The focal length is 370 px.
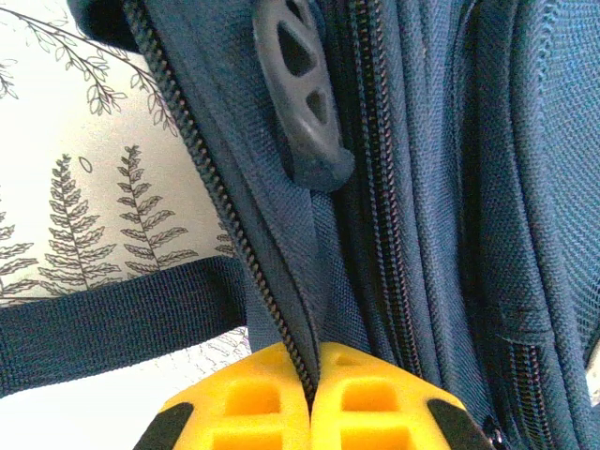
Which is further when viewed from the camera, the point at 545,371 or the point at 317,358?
the point at 545,371

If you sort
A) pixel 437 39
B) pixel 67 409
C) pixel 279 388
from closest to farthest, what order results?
1. pixel 279 388
2. pixel 437 39
3. pixel 67 409

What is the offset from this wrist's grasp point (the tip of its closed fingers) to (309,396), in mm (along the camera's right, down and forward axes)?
(-1, -3, -26)

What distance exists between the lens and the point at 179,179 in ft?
0.425

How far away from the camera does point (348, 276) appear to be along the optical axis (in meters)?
0.099

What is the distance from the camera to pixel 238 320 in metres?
0.143

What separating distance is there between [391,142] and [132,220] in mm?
87

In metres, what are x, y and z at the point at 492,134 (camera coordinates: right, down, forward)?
(0.054, -0.026, 0.103)

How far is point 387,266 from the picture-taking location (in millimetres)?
93

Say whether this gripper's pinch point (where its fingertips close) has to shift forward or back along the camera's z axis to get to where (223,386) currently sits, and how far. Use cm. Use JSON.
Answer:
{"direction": "back", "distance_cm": 2.5}

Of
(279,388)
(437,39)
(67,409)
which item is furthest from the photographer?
(67,409)

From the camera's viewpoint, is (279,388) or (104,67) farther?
(104,67)

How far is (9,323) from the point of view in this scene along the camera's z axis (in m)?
0.103

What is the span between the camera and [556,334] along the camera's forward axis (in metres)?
0.105

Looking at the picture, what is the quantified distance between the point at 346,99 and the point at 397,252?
0.129 feet

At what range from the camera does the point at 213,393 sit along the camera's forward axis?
0.067 metres

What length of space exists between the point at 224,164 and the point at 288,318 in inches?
1.29

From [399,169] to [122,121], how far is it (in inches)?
3.48

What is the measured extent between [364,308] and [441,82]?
0.065 m

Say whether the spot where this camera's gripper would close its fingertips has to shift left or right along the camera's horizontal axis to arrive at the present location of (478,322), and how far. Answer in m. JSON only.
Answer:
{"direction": "right", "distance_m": 0.054}

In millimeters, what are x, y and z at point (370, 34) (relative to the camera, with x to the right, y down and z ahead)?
(15, -42, 79)

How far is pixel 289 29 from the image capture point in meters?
0.071

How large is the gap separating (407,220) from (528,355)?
60mm

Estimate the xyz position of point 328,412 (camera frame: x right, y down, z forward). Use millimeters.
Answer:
(4, 31, 60)

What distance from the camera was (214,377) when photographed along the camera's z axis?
0.237ft

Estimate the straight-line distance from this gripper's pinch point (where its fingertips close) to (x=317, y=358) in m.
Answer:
0.018

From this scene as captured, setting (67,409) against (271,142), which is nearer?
(271,142)
